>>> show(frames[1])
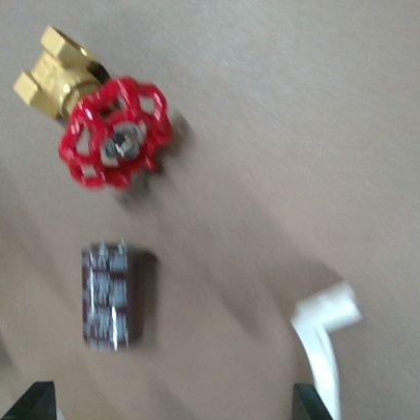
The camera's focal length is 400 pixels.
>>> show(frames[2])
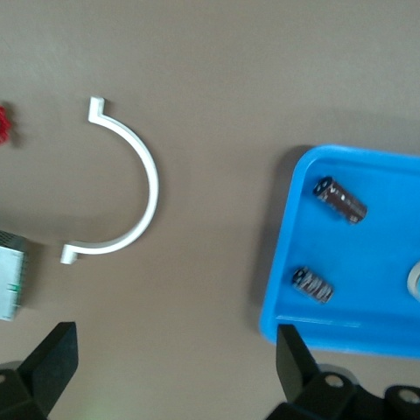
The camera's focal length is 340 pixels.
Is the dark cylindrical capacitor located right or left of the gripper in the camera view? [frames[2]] Right
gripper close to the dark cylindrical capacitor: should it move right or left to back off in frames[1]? Right
